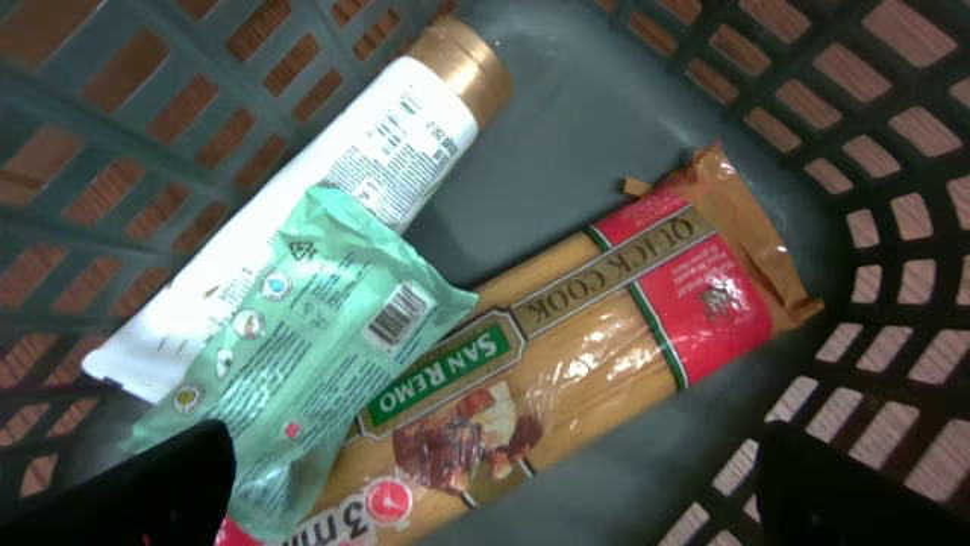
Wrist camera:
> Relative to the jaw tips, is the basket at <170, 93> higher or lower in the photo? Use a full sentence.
The basket at <170, 93> is higher in the photo.
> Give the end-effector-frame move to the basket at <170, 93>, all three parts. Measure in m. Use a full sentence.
In the end effector's own frame, reaching the basket at <170, 93> takes a move of 0.097 metres to the left, 0.056 metres up and 0.089 metres forward.
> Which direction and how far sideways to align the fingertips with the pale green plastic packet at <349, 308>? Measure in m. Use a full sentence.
Centering the tool tip on the pale green plastic packet at <349, 308> calls for a sideways translation of 0.055 metres to the left.
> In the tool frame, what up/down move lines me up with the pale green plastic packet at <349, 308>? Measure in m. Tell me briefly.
Move 0.028 metres down.
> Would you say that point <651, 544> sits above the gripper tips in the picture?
No.
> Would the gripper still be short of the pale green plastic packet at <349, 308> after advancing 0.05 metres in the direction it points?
Yes
